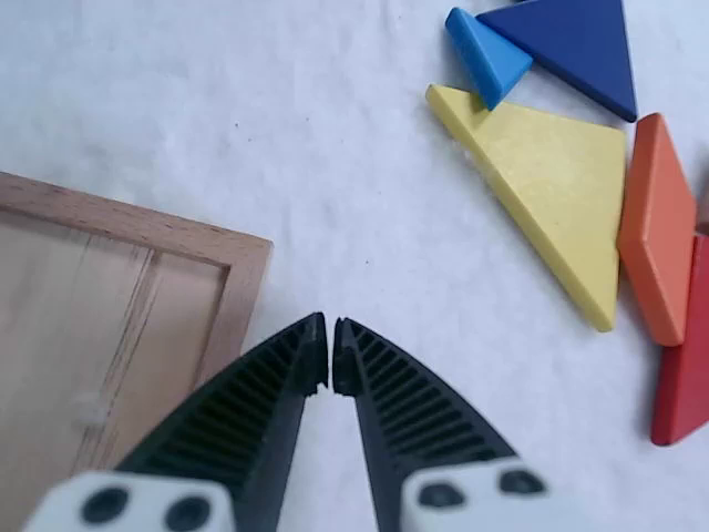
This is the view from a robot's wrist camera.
Is pixel x=640, y=194 nearer the camera than pixel x=687, y=41, or is it the reverse?
pixel x=640, y=194
Depth to pixel x=289, y=98, please. [cm] Leave out the unit.
17.0
In this picture, how far from the camera is pixel x=667, y=182 in cm? Leave out the unit.
16.3
How far back from the lens is pixel x=265, y=292 in cm? Leave out the unit.
15.4
camera to pixel x=630, y=390 distance pls
[cm] Leave out the unit.
15.7
distance from camera to pixel x=3, y=258 in cm? Leave out the unit.
14.8
Q: distance between pixel x=687, y=41 and pixel x=630, y=390 in cm? Leave out the unit.
13.6
